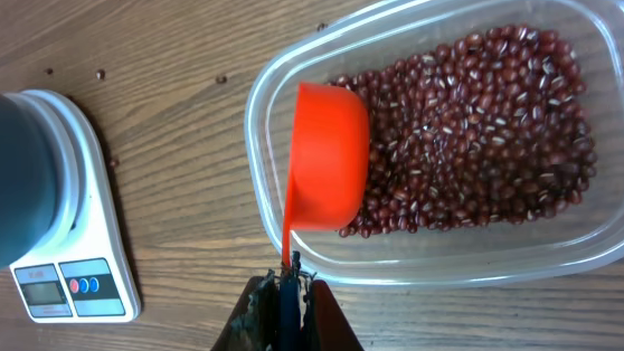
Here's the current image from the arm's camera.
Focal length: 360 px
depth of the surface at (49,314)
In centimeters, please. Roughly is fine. 35 centimeters
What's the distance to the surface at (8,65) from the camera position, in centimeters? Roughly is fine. 36 centimeters
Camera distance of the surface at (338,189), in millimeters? 133 millimeters
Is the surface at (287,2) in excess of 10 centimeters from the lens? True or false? true
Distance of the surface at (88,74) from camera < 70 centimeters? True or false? true
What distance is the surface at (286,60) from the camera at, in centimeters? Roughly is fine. 17 centimeters
